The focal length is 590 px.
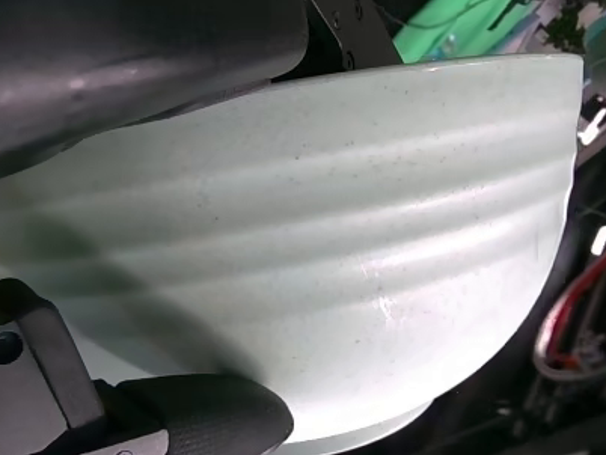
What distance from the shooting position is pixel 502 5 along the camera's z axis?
1.09 metres

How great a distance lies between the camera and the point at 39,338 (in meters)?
0.07

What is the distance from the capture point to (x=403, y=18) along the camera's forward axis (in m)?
0.79

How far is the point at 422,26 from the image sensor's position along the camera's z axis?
2.679 ft

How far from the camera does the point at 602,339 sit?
2855mm

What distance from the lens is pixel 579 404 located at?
2.78 metres
